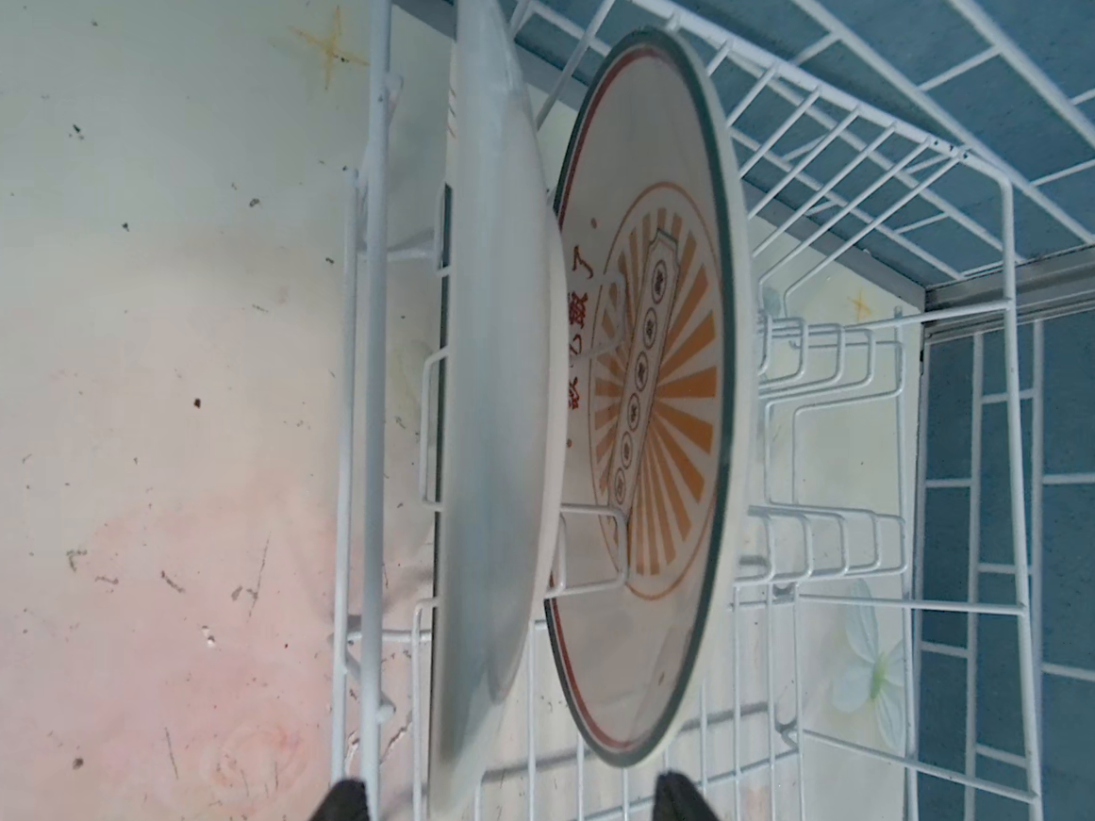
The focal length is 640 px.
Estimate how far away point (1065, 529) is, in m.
0.464
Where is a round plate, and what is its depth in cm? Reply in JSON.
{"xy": [647, 194], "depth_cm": 16.0}
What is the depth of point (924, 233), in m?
0.469
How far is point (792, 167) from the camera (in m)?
0.394
